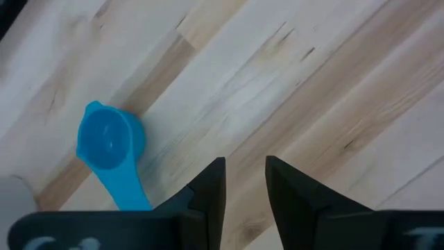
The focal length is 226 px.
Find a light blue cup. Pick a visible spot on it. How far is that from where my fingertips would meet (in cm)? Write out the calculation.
Where the fingertips would meet: at (245, 167), depth ≈ 11.0 cm
Light blue cup: at (107, 142), depth ≈ 25.4 cm
Forward = object depth − fingertip depth = 25.4 − 11.0 = 14.4 cm
Right of the fingertips ≈ -14.2 cm
Down from the fingertips ≈ -0.3 cm
Total distance = √(forward² + right² + down²) = √(14.4² + (-14.2)² + (-0.3)²) = 20.2 cm
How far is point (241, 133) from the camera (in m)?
0.224
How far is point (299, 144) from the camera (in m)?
0.210
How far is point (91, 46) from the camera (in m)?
0.268
